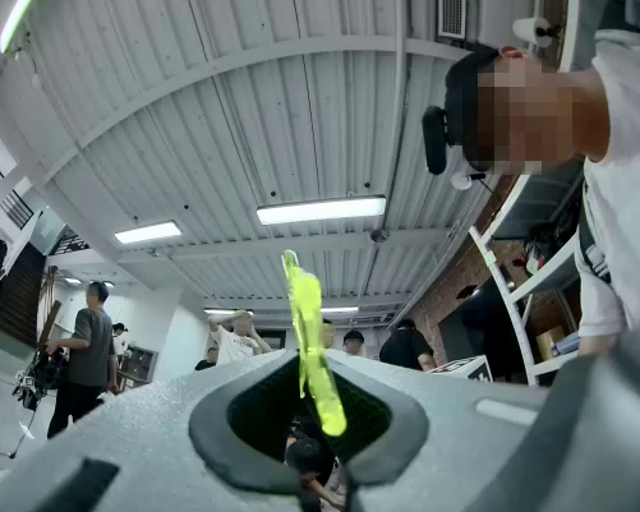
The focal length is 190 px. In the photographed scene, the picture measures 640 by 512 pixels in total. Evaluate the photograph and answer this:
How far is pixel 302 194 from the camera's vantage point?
6.830ft

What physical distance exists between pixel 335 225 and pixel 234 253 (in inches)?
57.88

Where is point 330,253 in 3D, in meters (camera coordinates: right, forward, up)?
(0.161, 3.017, 0.041)

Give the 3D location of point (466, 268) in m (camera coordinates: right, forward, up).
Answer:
(1.912, 2.218, -0.162)

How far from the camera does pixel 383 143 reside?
64.96 inches

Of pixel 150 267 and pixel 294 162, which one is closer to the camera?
pixel 294 162

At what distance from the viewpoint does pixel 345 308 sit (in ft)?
12.62

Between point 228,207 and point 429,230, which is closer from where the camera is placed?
point 228,207

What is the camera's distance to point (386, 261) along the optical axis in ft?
10.71

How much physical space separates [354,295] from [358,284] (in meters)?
0.52

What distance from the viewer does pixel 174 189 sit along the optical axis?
1861 mm

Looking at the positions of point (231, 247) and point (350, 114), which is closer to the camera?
point (350, 114)

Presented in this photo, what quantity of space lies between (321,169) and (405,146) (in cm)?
86.1

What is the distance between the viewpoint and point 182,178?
1.76 meters

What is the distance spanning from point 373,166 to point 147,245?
3.73 meters

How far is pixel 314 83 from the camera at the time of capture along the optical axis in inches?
48.03

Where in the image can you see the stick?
(308, 316)

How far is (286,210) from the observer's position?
5.715 ft
